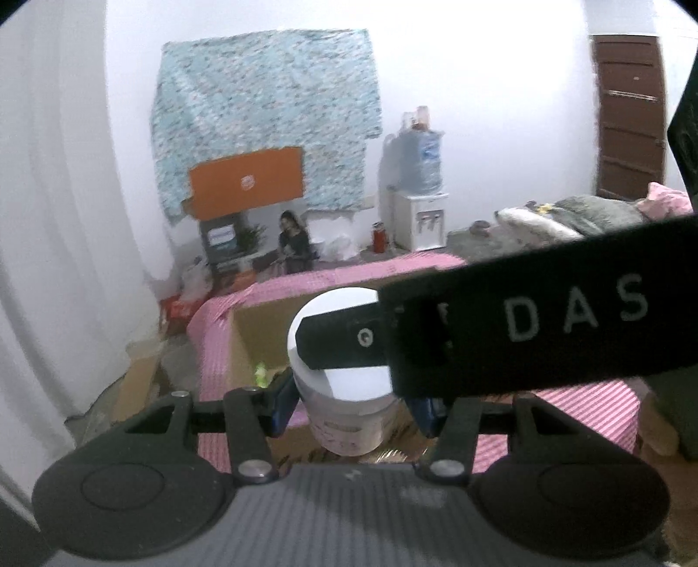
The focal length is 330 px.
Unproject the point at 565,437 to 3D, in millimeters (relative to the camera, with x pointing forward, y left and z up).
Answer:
(64, -53, -36)

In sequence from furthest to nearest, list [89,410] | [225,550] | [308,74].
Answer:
[308,74], [89,410], [225,550]

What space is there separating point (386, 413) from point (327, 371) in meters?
0.030

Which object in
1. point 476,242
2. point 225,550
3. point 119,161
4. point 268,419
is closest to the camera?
point 225,550

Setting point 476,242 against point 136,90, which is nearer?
point 136,90

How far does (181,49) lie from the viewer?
4.330 feet

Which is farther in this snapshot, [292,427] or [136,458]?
[292,427]

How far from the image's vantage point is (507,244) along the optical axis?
206.7cm

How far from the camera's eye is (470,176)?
2.126m

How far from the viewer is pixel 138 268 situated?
1.279 metres

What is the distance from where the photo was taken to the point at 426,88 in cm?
178.2

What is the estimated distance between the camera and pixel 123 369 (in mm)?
1183

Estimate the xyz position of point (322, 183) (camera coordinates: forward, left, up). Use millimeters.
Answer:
(1930, 196, 683)

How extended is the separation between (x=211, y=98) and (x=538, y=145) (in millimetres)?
2391

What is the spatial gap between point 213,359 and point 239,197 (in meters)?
0.859

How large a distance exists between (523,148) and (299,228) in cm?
192.8

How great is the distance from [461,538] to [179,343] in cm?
156.0

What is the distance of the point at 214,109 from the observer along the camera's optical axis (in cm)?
155.6

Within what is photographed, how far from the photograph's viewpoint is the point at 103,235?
3.778ft

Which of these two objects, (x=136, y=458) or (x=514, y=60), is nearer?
(x=136, y=458)

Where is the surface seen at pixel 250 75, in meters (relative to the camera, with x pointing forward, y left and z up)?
(1.527, 0.607, 1.280)

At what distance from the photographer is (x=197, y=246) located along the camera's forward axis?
6.074ft

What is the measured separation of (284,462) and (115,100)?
5.405 ft
